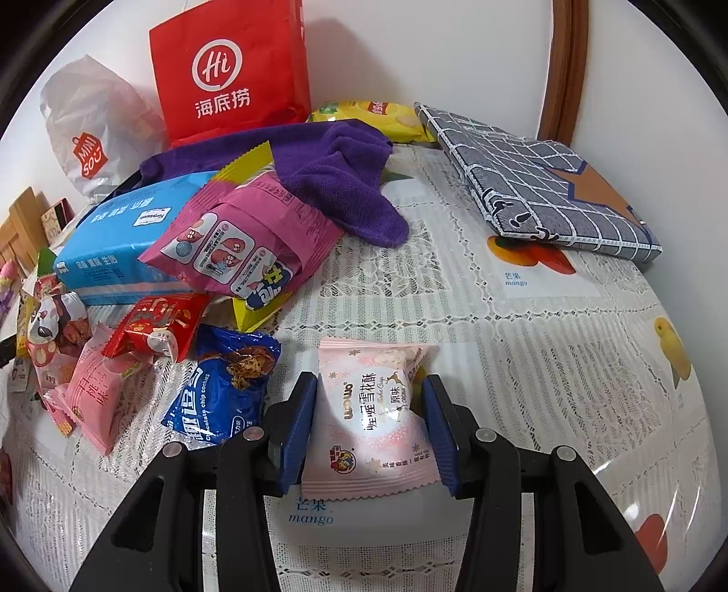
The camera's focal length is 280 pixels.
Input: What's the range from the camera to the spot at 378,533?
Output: 0.080 m
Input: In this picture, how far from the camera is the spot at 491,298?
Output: 0.158 m
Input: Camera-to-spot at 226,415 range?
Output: 0.096 m
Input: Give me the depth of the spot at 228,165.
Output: 0.131 m
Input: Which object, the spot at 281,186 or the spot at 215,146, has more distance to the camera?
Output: The spot at 215,146
